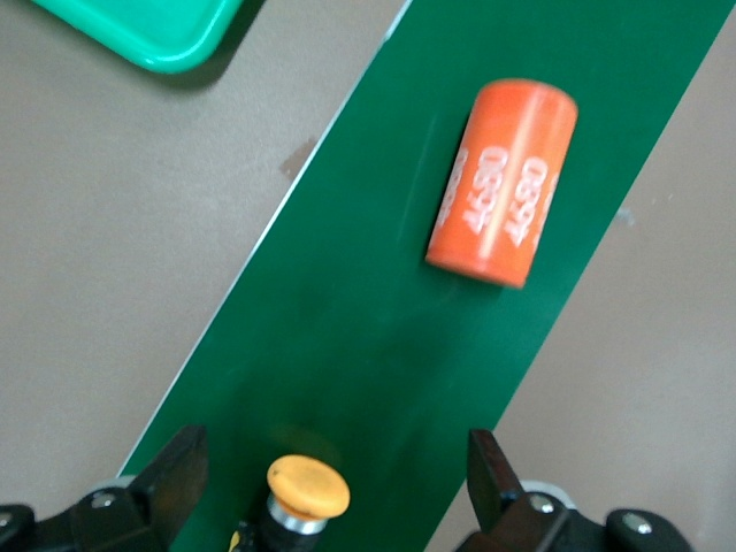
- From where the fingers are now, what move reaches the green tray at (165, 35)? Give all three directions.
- 0.105 m to the left, 0.186 m up, 0.110 m forward.
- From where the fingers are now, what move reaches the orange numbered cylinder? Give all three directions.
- 0.072 m to the right, 0.110 m up, 0.039 m forward.
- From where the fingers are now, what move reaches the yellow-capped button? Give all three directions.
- 0.017 m to the left, 0.033 m down, 0.023 m forward.
